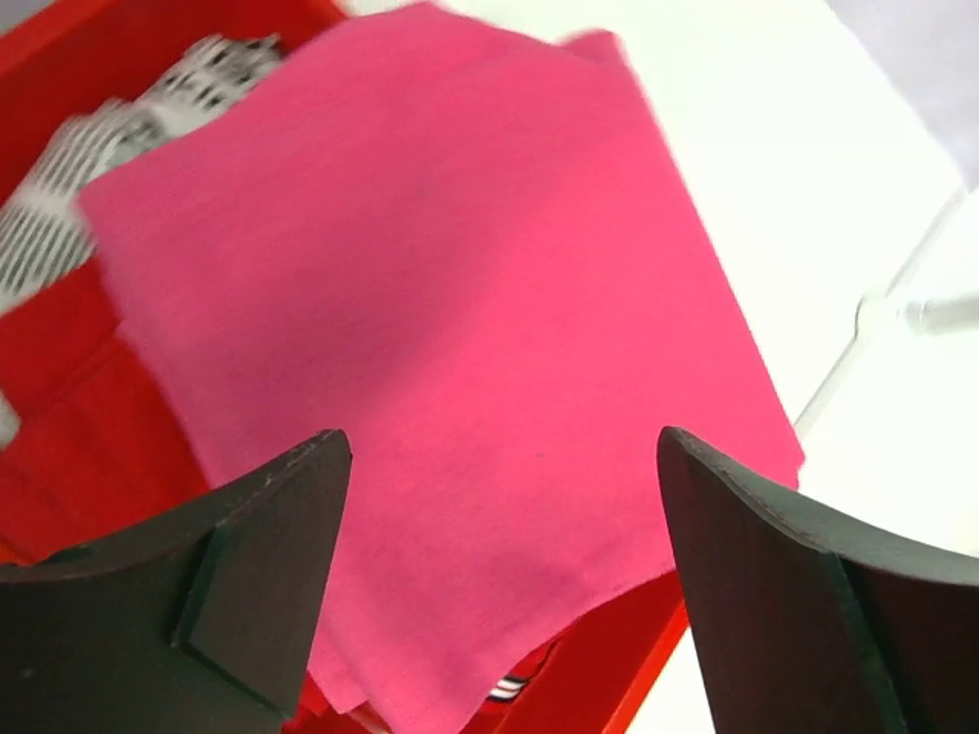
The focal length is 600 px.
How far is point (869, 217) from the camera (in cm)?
51.5
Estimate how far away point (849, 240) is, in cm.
50.5
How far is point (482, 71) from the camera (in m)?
0.249
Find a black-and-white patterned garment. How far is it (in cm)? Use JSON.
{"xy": [49, 211], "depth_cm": 27.5}
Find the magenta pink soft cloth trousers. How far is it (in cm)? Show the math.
Location: (445, 352)
Edges: (296, 56), (600, 604)
Size in the image = sqrt((600 - 296)**2 + (604 - 56)**2) = 627 px
True size ~ 26.9 cm
Distance from the camera = focal length * true size / size in the image = 600 * 26.9 / 627 = 25.7 cm
